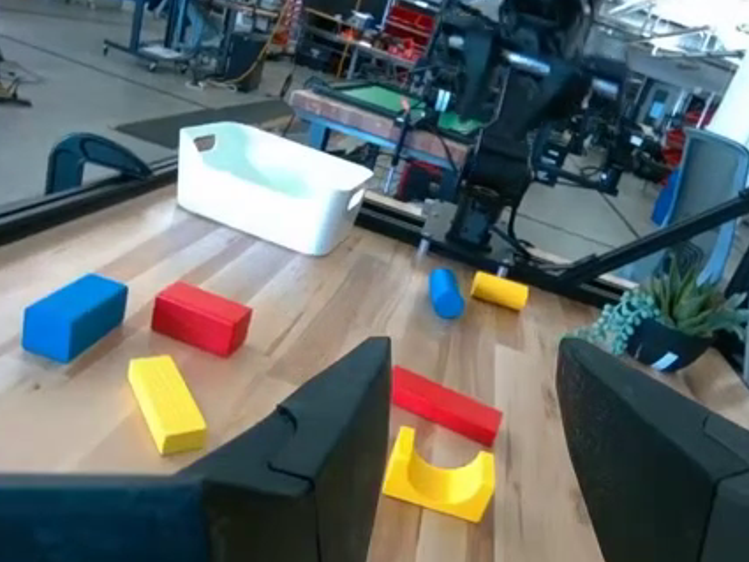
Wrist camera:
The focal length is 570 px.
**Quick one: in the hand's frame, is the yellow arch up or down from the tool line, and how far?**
188 mm down

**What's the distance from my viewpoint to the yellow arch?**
approx. 342 mm

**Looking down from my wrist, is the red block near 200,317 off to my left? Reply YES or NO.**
YES

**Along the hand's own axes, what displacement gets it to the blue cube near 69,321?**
231 mm to the left, 93 mm down and 215 mm forward

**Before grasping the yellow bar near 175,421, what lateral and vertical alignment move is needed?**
154 mm to the left and 134 mm down

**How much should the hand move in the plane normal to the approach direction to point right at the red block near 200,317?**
174 mm to the left and 114 mm down

